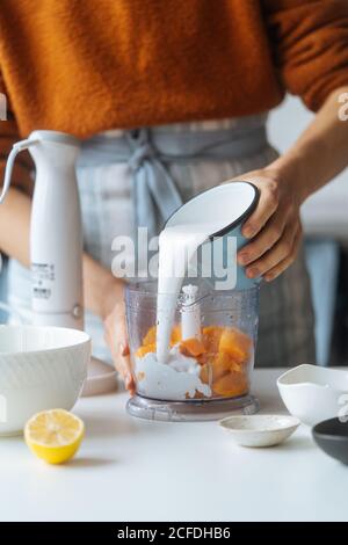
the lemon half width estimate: 0.2 ft
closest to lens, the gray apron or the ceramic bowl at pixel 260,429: the ceramic bowl
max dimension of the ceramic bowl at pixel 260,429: 0.3 ft
